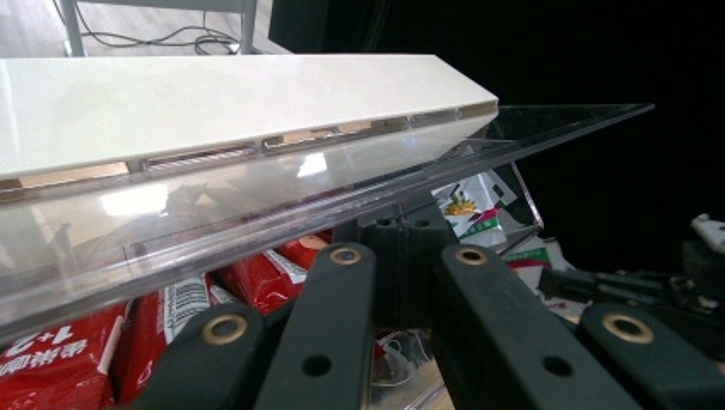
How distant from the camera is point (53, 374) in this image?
7.8 cm

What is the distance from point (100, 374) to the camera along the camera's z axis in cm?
7.8

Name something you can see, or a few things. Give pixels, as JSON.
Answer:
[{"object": "raised transparent lid", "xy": [359, 176]}]

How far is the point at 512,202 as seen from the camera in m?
0.247

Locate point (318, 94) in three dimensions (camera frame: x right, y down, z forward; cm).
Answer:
(-2.2, -5.5, 18.5)

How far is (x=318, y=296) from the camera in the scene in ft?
0.212

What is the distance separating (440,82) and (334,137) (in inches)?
4.14

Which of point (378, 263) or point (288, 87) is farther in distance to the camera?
point (288, 87)

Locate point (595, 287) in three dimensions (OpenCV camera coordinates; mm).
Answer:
(200, 71, 317)

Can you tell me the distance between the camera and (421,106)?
210 mm

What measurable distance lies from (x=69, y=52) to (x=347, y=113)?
194.4 cm

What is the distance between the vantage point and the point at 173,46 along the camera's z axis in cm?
189.3

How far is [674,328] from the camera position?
267mm

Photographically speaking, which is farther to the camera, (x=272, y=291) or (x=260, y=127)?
(x=260, y=127)

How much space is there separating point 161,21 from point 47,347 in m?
2.455

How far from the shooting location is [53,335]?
88 millimetres

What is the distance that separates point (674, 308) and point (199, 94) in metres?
0.357

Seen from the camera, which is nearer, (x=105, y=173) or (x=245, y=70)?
(x=105, y=173)
